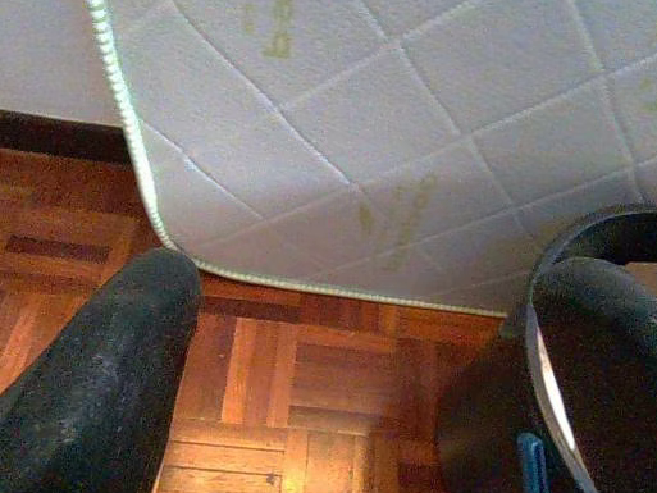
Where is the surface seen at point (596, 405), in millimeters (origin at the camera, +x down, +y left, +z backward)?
(25, -43, -81)

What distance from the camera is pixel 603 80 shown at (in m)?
0.336

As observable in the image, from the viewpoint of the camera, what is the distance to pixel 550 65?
0.330m

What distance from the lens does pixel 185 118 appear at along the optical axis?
39.1cm

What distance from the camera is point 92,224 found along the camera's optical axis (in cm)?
62.4

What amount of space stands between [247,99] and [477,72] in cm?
15.9

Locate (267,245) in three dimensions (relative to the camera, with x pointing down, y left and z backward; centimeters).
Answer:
(-0.1, 6.4, -54.0)

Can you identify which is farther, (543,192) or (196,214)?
(196,214)

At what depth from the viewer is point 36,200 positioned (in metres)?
0.633

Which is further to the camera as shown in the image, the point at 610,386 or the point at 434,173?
the point at 434,173

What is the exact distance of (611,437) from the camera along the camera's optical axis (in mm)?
76

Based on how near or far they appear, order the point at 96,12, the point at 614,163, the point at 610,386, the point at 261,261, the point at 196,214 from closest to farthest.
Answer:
the point at 610,386 → the point at 96,12 → the point at 614,163 → the point at 196,214 → the point at 261,261

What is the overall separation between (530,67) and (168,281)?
31.7 centimetres

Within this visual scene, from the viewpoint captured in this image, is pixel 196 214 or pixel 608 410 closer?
pixel 608 410

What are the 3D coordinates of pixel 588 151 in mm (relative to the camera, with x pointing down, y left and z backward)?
(-72, -197, -387)

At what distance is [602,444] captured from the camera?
0.078 metres

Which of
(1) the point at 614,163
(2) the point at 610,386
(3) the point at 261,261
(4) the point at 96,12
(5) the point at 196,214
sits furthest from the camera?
(3) the point at 261,261

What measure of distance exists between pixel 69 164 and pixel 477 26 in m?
0.550

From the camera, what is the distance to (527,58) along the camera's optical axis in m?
0.326

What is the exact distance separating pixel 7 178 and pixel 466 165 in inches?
22.19

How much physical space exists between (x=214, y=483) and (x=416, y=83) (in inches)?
16.92

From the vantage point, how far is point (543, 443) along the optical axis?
270 millimetres

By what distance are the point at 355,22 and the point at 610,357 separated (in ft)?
0.940
